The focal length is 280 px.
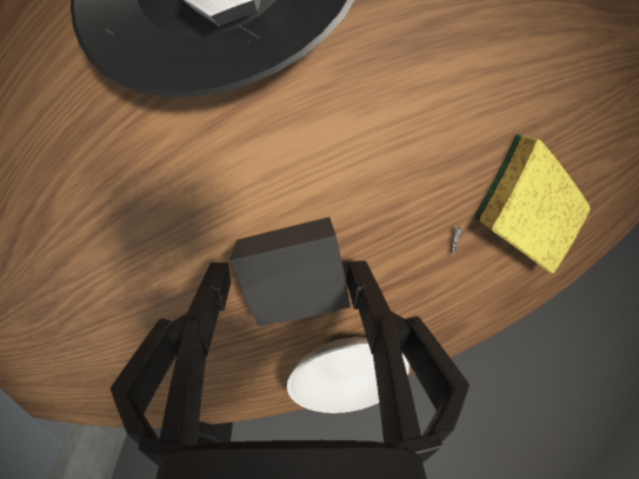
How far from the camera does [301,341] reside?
8.89 inches

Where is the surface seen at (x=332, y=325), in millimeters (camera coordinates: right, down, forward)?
(11, 69, 220)

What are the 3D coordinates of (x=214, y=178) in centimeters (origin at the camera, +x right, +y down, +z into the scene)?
(-6.2, -3.7, 15.8)

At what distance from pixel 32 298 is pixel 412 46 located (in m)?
0.408

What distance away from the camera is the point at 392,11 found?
0.403ft

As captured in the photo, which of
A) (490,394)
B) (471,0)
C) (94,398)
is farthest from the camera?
(490,394)

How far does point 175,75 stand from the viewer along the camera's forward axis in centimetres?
11.3

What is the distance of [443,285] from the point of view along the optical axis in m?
0.214

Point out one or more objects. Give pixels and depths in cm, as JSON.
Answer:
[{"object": "sponge", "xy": [534, 204], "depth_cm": 16.0}, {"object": "box", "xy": [291, 272], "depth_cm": 16.0}, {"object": "bolt", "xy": [456, 238], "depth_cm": 19.0}, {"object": "plate", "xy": [180, 40], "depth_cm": 11.4}, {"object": "bowl", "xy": [337, 378], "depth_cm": 24.9}]

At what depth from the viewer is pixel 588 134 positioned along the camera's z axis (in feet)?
0.545

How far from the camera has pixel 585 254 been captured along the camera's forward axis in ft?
0.756

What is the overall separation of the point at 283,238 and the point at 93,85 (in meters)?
0.161

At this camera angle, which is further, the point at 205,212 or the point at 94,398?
the point at 94,398

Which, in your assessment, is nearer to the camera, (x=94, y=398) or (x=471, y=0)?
(x=471, y=0)

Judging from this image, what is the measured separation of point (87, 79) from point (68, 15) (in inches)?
2.24

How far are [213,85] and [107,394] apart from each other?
396 mm

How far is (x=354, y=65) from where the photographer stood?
137mm

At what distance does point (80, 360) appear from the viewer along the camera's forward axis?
0.229 m
